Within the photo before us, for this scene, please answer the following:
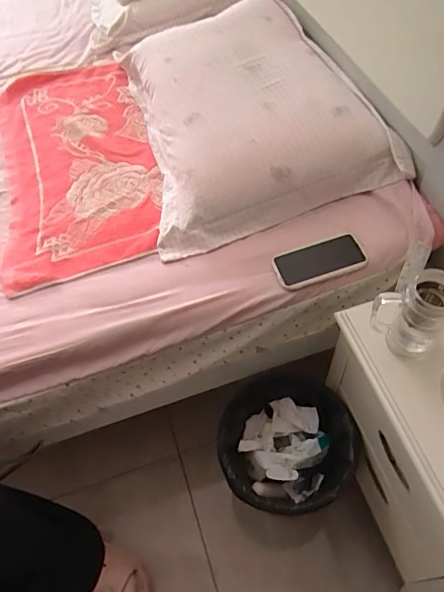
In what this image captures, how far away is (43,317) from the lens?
81.0 cm

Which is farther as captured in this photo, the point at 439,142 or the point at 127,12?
the point at 127,12

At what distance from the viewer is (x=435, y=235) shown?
0.80 meters

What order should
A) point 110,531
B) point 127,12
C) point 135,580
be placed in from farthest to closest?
point 127,12 → point 110,531 → point 135,580

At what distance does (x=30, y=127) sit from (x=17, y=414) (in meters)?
0.70

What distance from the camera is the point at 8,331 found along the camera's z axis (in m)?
0.80

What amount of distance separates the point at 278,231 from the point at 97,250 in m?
0.34

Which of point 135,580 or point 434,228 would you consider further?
point 135,580

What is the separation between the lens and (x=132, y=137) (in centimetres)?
112.6

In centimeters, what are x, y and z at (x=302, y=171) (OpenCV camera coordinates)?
(14.8, -22.7, 84.2)

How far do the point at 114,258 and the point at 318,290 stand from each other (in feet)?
1.24

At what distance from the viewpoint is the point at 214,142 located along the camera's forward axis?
0.90 meters

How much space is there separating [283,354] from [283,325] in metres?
0.14

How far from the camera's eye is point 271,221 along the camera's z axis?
2.800 feet

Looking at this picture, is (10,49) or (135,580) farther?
(10,49)

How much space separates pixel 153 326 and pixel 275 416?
385 millimetres

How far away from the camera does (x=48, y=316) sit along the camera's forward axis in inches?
31.90

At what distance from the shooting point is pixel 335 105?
892mm

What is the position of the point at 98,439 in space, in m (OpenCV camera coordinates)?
(-0.293, 0.344, 1.114)

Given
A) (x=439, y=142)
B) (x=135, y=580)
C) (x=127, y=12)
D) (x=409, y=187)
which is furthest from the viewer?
(x=127, y=12)

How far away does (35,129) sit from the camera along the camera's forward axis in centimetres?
111.0

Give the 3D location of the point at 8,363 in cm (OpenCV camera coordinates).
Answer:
(-34.7, 11.1, 77.3)

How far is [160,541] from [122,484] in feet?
0.53
